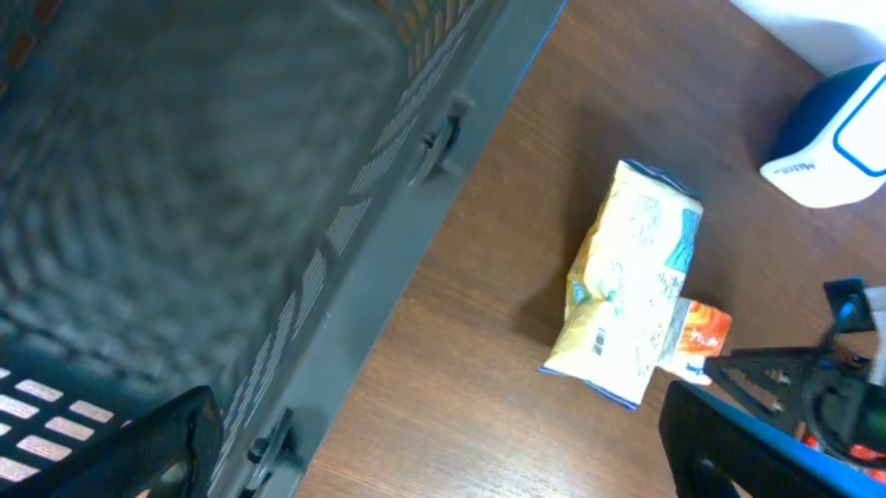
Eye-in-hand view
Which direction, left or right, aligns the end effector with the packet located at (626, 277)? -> Right, judging by the image.
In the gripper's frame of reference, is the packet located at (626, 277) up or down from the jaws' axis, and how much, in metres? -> It's 0.134 m down in the gripper's frame.
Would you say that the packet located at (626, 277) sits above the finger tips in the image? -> Yes.
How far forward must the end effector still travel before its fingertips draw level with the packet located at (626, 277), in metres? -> About 0.292 m, forward only.
